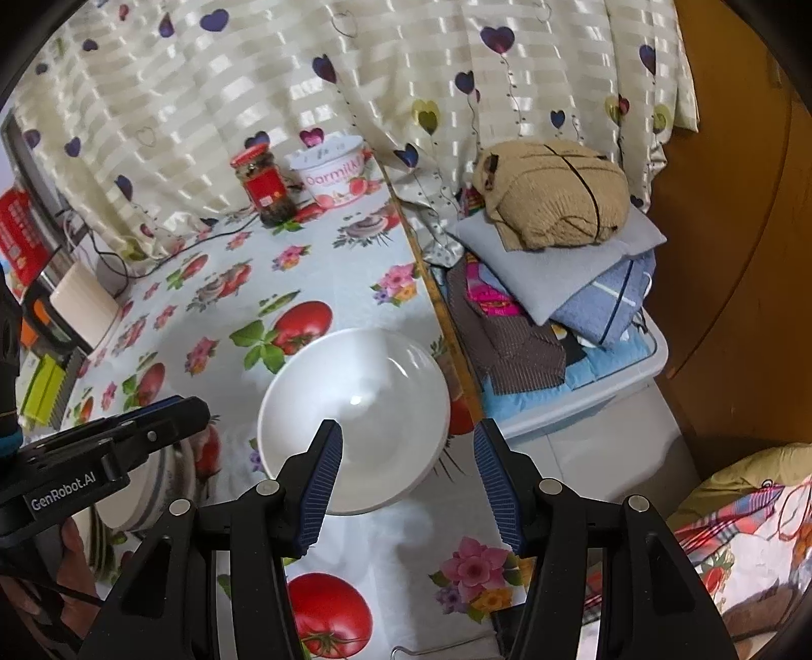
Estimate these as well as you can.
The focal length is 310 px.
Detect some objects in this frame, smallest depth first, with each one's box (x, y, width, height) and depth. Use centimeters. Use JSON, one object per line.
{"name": "white bowl", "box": [258, 328, 192, 187], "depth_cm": 18.5}
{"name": "glass jar with red lid", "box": [230, 143, 66, 84], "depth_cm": 35.7}
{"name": "white plastic tub", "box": [289, 135, 78, 74], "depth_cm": 37.6}
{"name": "brown knitted garment", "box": [473, 140, 156, 110], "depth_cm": 39.3}
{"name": "gray pillow", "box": [447, 205, 219, 120], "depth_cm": 46.3}
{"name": "blue folded cloth", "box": [551, 250, 105, 96], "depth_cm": 46.3}
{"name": "blue folded cloth", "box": [482, 327, 171, 95], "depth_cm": 50.4}
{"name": "white plastic storage bin", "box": [498, 312, 170, 127], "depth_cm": 50.8}
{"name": "brown knitted garment", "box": [446, 258, 119, 136], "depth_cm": 52.0}

